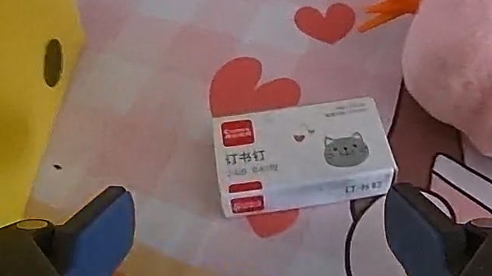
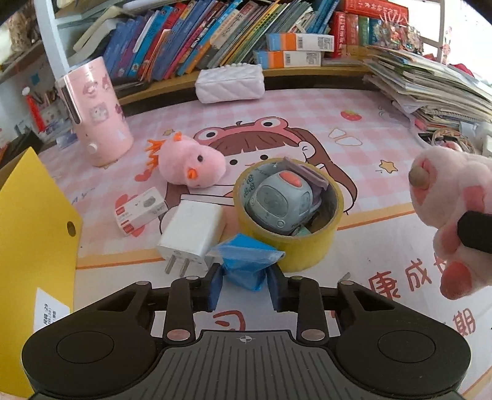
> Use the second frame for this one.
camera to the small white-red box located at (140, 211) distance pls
20.9 cm
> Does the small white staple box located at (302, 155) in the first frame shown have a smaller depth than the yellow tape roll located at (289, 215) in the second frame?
no
